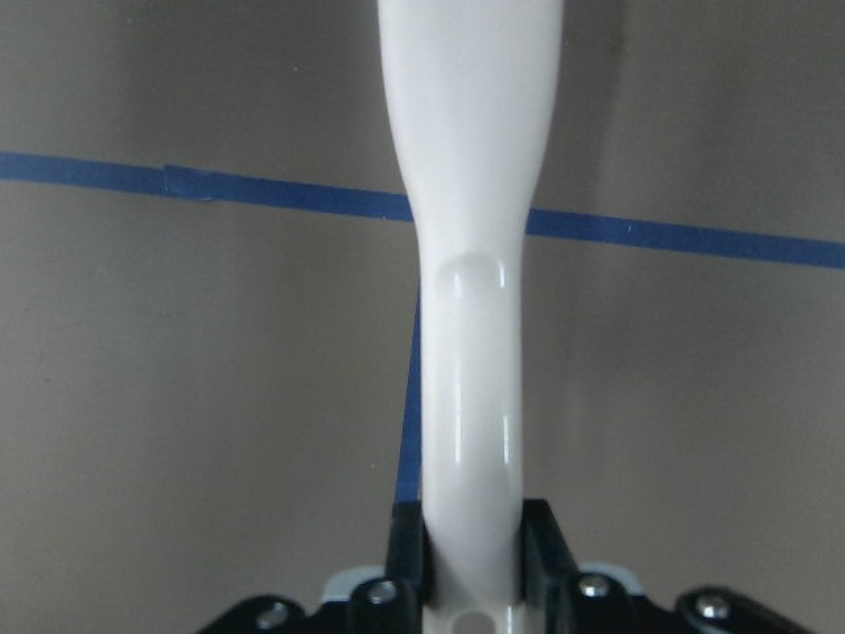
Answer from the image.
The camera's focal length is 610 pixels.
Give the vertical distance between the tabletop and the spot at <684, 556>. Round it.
0.00 m
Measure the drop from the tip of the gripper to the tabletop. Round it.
0.09 m
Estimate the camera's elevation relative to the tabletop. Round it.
0.23 m
